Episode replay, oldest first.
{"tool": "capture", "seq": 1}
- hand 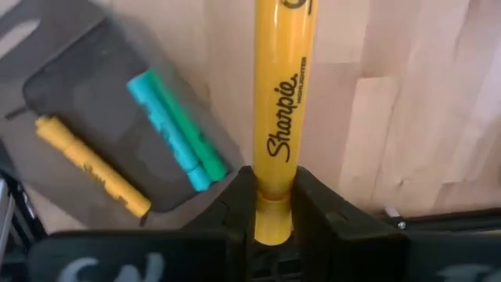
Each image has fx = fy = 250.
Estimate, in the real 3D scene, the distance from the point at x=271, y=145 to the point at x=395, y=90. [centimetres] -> 22.5 centimetres
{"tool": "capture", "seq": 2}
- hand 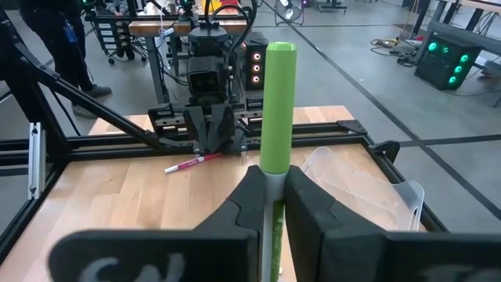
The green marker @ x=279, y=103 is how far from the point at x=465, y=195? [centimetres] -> 215.0 centimetres
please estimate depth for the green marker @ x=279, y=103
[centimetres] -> 9.2 centimetres
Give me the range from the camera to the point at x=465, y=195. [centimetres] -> 166.1 centimetres
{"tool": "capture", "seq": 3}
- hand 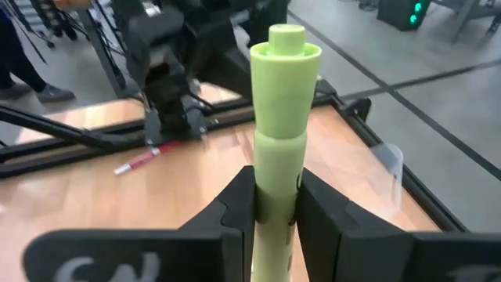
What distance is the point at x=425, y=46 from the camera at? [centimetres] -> 262.0 centimetres
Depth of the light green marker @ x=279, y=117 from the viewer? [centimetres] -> 7.2 centimetres
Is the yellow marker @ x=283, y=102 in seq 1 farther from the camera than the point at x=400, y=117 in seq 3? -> No
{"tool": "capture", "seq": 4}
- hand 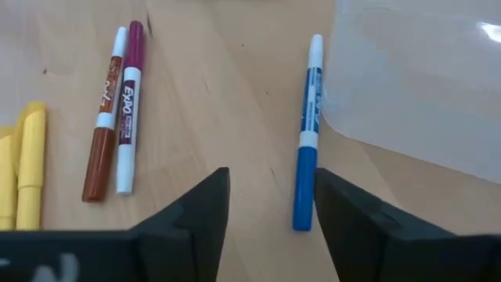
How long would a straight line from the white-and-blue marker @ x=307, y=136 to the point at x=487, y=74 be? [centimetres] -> 14.2 centimetres
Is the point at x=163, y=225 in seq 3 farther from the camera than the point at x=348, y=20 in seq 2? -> No
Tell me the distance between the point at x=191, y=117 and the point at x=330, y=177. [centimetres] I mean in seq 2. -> 34.2 centimetres
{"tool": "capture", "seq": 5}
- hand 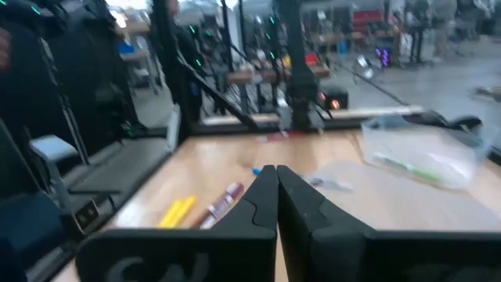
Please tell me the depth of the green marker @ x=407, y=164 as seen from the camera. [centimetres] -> 51.4 centimetres
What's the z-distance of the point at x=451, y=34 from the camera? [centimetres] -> 454.9 centimetres
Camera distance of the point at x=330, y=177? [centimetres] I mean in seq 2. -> 56.0 centimetres
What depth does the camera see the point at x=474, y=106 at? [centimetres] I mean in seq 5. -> 290.7 centimetres
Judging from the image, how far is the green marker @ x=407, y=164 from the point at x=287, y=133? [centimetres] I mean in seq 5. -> 32.2 centimetres
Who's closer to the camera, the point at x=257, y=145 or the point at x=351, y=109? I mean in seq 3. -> The point at x=257, y=145
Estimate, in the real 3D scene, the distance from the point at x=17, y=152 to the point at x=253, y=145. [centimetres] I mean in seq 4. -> 16.0 centimetres
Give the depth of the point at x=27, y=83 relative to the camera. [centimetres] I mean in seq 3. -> 209.5 centimetres
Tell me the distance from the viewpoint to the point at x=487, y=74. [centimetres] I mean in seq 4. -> 17.7 centimetres
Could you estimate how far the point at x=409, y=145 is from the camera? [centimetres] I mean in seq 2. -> 208.4 centimetres
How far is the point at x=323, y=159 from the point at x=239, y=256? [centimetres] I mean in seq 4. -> 7.8 centimetres
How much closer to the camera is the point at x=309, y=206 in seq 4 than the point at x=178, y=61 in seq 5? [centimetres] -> 58.8 centimetres
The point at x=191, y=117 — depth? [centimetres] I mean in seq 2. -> 37.8 centimetres
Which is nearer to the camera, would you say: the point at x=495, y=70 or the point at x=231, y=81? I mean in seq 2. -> The point at x=231, y=81
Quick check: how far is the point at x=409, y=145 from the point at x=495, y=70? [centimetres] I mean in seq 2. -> 235.5 centimetres
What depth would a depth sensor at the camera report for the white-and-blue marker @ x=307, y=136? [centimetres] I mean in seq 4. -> 15.8 centimetres
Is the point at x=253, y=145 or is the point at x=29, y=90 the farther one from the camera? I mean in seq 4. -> The point at x=29, y=90
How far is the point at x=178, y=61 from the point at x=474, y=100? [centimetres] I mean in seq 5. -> 386.1 centimetres
